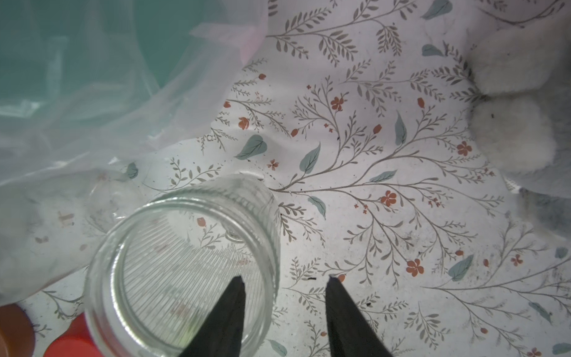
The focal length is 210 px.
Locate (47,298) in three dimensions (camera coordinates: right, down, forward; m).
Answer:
(-0.257, 0.121, 0.227)

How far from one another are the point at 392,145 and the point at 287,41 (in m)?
0.145

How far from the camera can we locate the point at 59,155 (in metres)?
0.090

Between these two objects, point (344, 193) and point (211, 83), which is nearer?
point (211, 83)

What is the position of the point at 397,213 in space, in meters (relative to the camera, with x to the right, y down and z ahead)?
(0.118, 0.034, 0.221)

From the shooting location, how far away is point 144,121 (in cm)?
10.0

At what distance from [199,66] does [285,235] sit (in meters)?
0.167

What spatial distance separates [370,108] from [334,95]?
0.039 meters

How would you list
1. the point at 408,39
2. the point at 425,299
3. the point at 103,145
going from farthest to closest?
the point at 425,299 > the point at 408,39 > the point at 103,145

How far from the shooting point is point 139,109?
0.097 m

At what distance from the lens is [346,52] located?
20.6 cm

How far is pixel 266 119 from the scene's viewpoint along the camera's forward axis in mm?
211

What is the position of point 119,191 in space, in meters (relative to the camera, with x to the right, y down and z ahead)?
(-0.174, 0.013, 0.218)

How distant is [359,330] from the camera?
6.7 centimetres

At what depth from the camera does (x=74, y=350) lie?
0.654ft

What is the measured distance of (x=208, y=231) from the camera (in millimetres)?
219

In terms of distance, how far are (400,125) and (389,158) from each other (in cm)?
3.3

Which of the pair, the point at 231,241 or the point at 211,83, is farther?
the point at 231,241

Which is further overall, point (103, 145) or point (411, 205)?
point (411, 205)

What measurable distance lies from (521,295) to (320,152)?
0.867 ft

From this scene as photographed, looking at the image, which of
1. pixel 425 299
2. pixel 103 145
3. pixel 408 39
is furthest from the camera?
pixel 425 299

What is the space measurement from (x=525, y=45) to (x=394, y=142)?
11.1 cm

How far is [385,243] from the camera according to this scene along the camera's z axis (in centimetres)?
22.4
